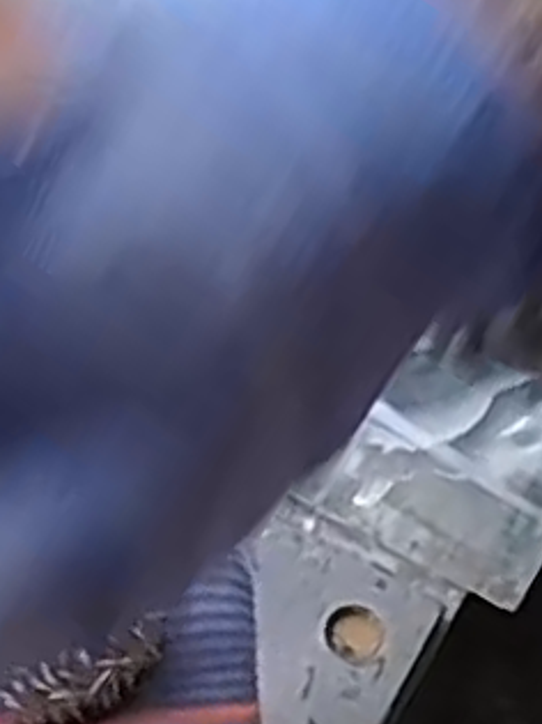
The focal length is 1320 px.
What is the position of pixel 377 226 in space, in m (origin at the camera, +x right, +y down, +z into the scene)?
(0.013, -0.016, 0.161)

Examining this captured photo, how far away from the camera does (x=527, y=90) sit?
0.555 feet

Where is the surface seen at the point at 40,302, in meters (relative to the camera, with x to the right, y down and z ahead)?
(-0.021, -0.005, 0.121)

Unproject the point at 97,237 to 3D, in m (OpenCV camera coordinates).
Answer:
(-0.016, -0.011, 0.126)

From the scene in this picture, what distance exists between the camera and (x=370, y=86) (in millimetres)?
166

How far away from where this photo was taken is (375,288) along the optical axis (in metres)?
0.160

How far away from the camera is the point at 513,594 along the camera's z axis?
457 millimetres

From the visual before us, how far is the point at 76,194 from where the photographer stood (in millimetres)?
127

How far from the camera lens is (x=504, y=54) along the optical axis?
170 mm

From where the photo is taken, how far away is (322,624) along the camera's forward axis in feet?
1.479

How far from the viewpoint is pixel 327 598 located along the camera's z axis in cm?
45.4

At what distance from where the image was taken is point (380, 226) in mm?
161
